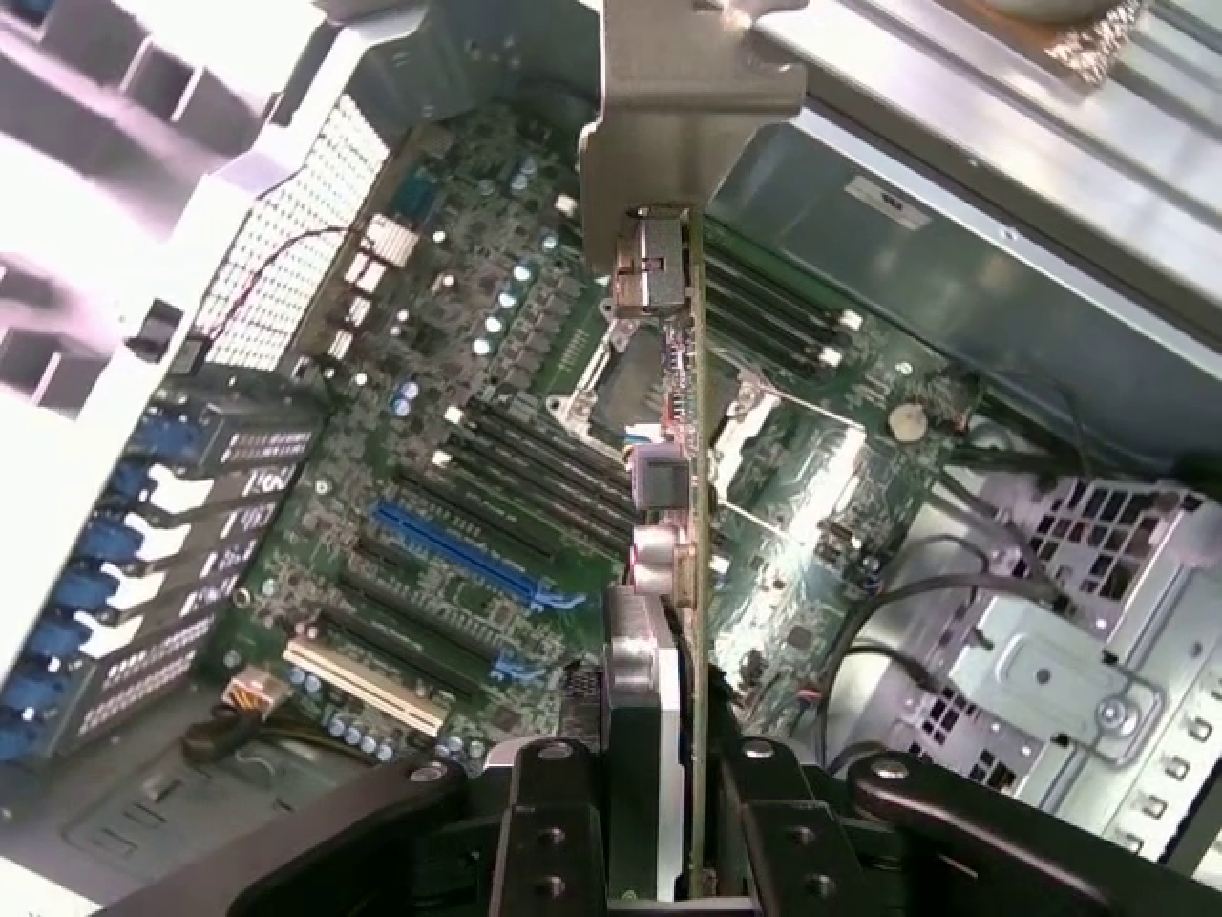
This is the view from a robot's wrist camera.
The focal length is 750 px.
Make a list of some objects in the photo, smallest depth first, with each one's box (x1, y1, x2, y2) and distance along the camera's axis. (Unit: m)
- black cable: [815, 573, 1060, 764]; 0.317 m
- black cable: [179, 703, 262, 764]; 0.334 m
- green motherboard: [212, 111, 632, 758]; 0.375 m
- black cable: [258, 726, 372, 766]; 0.378 m
- black cable: [265, 703, 317, 728]; 0.380 m
- green motherboard: [706, 225, 983, 732]; 0.382 m
- black cable: [827, 739, 892, 776]; 0.389 m
- black cable: [945, 445, 1079, 478]; 0.394 m
- black cable: [938, 474, 1069, 598]; 0.399 m
- black cable: [846, 642, 939, 692]; 0.402 m

